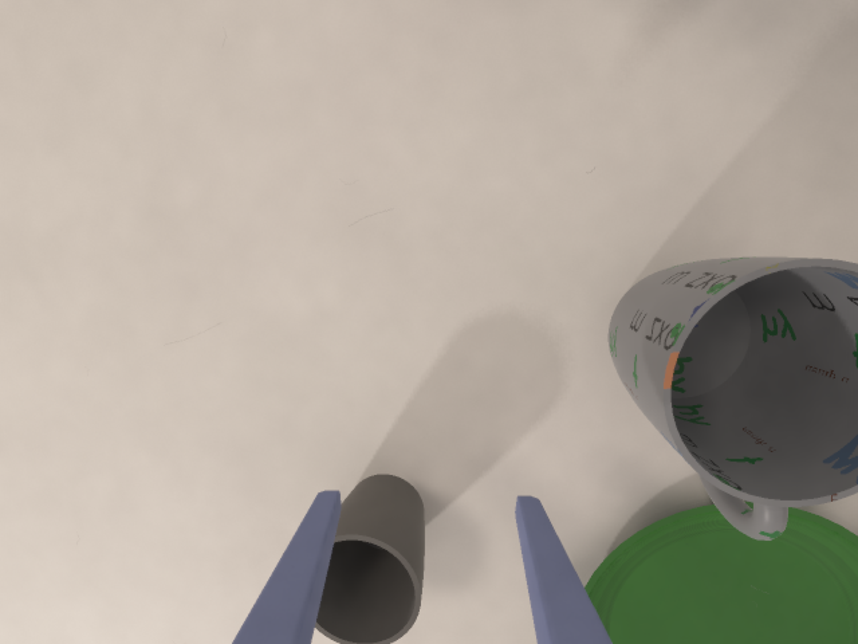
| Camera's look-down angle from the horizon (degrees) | 79 |
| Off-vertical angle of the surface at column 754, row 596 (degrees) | 90 |
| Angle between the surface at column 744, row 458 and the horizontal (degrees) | 88 |
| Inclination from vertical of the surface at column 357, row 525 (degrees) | 3 |
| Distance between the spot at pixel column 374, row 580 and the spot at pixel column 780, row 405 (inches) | 8.0 |
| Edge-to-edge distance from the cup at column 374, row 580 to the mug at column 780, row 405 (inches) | 4.4 |
